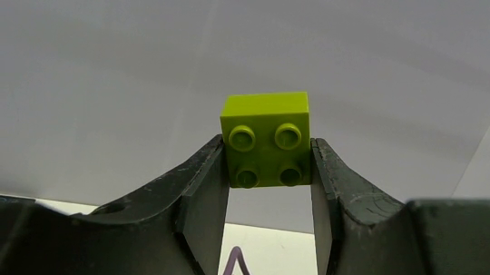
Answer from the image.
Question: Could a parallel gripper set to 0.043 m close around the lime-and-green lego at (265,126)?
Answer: yes

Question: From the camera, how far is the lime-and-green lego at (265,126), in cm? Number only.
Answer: 12.5

